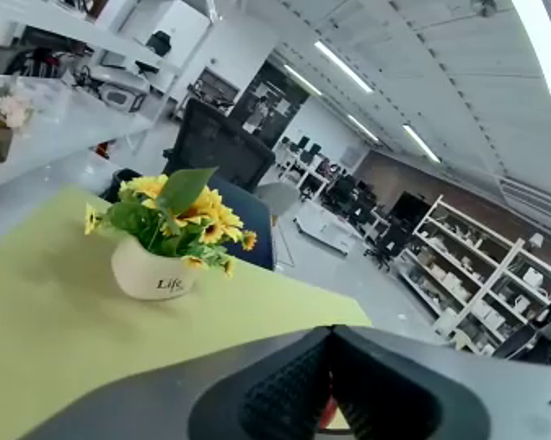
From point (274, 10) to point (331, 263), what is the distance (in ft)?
13.814

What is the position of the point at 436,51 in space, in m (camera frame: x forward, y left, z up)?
(1.969, -1.684, 1.858)

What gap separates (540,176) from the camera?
7.191 ft

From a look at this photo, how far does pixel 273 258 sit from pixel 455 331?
3.475 m

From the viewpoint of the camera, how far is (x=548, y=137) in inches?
62.37

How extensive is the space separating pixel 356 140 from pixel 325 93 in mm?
1047

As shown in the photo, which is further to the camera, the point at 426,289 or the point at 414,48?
the point at 426,289

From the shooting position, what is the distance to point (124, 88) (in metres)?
1.264

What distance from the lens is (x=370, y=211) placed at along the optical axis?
4.113m

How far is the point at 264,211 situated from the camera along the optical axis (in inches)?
35.13

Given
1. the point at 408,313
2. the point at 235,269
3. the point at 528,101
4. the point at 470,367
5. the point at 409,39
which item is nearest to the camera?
the point at 470,367

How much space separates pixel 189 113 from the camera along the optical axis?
1046mm

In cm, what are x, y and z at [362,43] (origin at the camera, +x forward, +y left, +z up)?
(283.2, -114.5, 250.9)

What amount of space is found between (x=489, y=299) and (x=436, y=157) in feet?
8.612

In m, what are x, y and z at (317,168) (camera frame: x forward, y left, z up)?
(4.210, -0.716, 0.904)

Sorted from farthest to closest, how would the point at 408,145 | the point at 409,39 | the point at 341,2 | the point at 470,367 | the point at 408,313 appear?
1. the point at 408,145
2. the point at 408,313
3. the point at 341,2
4. the point at 409,39
5. the point at 470,367

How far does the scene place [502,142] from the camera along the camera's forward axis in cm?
237.0

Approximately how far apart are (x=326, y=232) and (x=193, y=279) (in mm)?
3173

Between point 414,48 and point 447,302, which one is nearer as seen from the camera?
point 414,48

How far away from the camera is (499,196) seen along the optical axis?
10.429ft

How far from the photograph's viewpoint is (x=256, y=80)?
413.0 cm

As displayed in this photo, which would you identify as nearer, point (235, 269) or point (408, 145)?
point (235, 269)

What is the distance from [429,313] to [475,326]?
2.432ft
